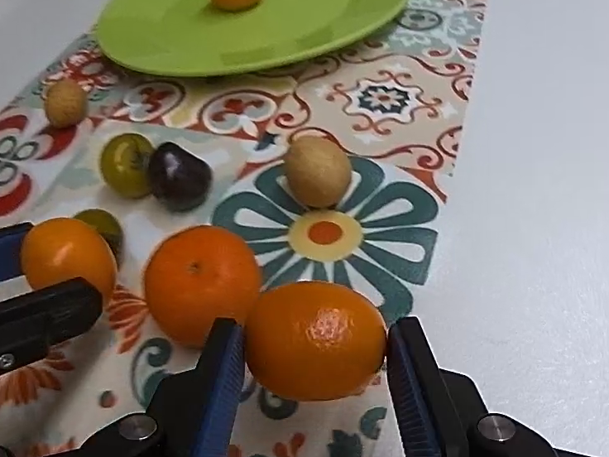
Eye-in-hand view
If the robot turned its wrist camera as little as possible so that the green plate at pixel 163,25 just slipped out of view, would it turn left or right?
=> right
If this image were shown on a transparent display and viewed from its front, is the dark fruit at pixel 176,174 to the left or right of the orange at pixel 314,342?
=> left
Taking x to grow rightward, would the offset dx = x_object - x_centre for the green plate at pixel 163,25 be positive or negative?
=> negative
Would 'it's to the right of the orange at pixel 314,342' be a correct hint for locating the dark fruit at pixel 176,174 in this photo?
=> no
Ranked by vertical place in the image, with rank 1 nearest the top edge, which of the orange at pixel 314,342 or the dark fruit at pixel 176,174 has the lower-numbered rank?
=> the dark fruit
